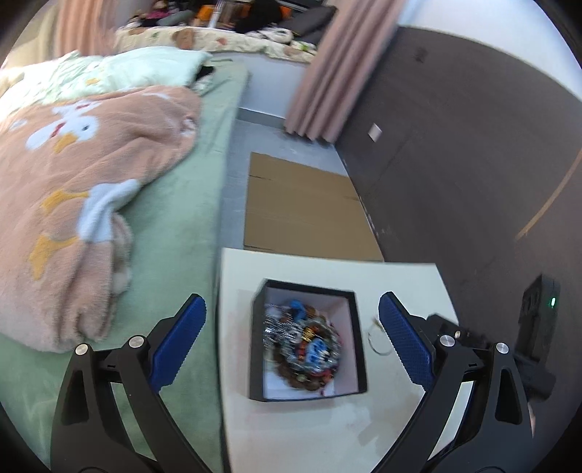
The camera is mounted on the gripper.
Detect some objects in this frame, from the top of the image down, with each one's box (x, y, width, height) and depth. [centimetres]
bed with green sheet: [0, 60, 248, 412]; 28.6 cm
white wall switch: [368, 123, 14, 19]; 125.7 cm
brown cardboard sheet: [244, 153, 139, 108]; 108.9 cm
black open box: [249, 280, 118, 122]; 24.9 cm
thin ring bracelet: [367, 316, 27, 40]; 29.0 cm

